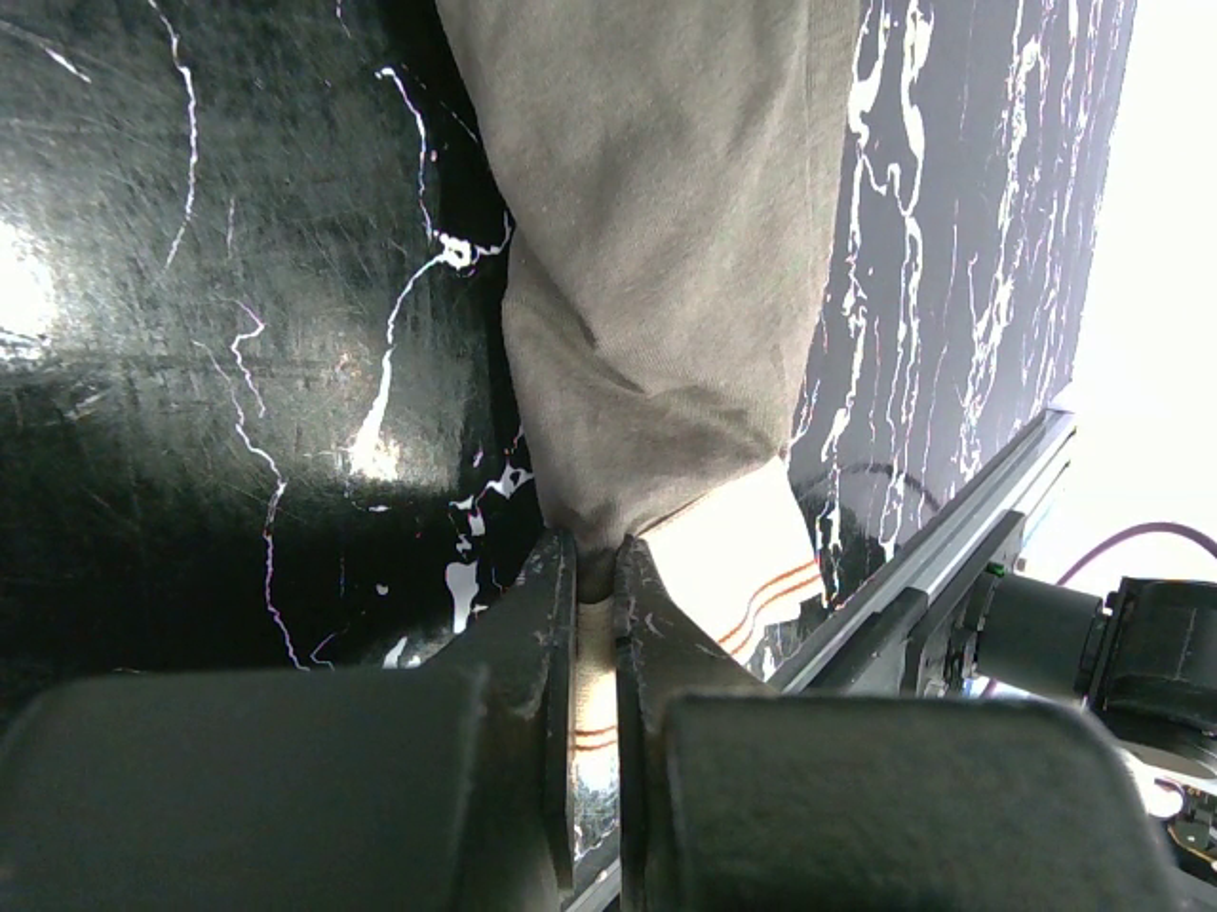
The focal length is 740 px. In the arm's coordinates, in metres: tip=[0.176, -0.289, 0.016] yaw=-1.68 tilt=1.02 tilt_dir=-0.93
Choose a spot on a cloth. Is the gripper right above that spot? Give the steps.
Cloth: at (666, 285)
Spot straight below the gripper: (562, 546)
Error right in the image ~ 0.002 m
Error up in the image ~ 0.054 m
Image right, in the arm's axes = (cos(yaw), sin(yaw)) = (cos(-1.68), sin(-1.68)) = (-0.109, -0.994)
Image up, in the arm's axes = (-sin(yaw), cos(yaw)) = (0.994, -0.109)
Move = error right * image right + error up * image up = 0.002 * (-0.109, -0.994) + 0.054 * (0.994, -0.109) = (0.053, -0.008) m
New position = tip + move = (0.176, -0.289) + (0.053, -0.008) = (0.229, -0.297) m
Distance to move = sqrt(0.053**2 + (-0.008)**2) = 0.054 m
Lined up (within 0.02 m)? 0.054 >= 0.02, so no
